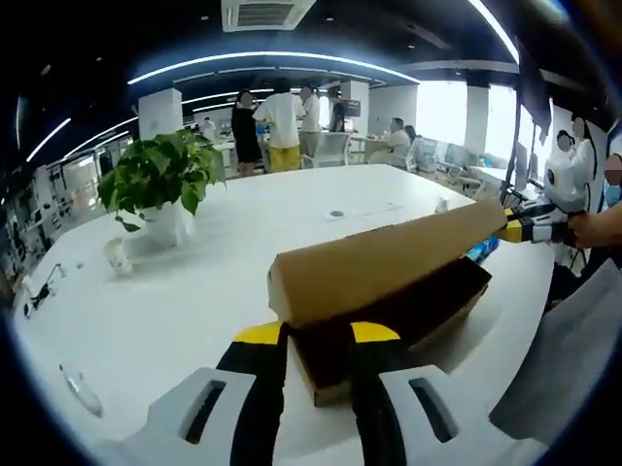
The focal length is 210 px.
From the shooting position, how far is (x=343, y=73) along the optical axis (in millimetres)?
4569

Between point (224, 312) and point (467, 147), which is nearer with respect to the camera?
point (224, 312)

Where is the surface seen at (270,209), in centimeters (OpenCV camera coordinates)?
(-15.4, -7.2, 64.7)

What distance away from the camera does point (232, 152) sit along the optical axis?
2814 millimetres

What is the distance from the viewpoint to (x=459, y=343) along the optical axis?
0.22 meters

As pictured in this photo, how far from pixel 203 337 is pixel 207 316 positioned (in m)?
0.04

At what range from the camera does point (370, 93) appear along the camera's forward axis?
5846mm

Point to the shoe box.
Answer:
[409,316]

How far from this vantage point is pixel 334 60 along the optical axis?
12.120ft

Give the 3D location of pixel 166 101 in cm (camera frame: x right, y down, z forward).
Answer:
(-372.9, -319.9, 321.2)

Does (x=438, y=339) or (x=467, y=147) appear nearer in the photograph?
(x=438, y=339)

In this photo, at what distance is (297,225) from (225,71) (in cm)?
526.7

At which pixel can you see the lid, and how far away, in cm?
(385,264), 11.7 cm

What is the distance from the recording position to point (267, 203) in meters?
0.69

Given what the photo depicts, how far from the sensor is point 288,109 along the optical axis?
6.829 ft

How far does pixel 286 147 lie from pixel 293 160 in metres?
0.22

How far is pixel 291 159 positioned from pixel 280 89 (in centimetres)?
92.5

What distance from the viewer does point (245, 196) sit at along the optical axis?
0.76 meters

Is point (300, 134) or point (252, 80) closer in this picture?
point (300, 134)
